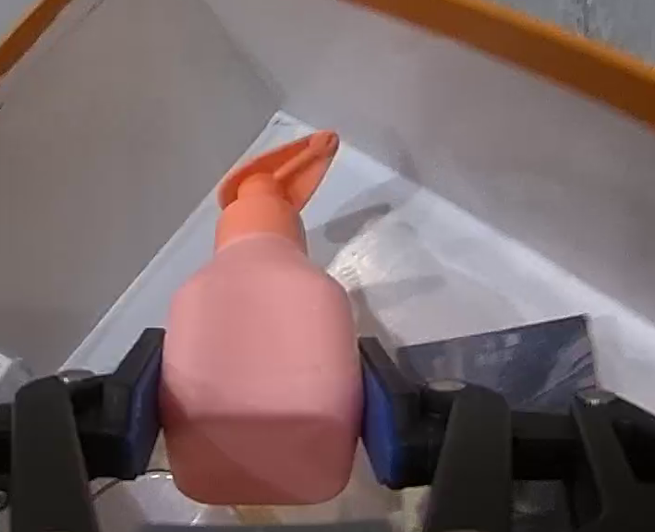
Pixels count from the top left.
1. Give the depth of point (330, 453) relative to the camera.
Around 0.118 m.
2. I want to know how far point (285, 122) is from point (266, 251).
0.149 m or so.
3. What's the z-distance of point (36, 456) from the camera?
0.073 m or so.
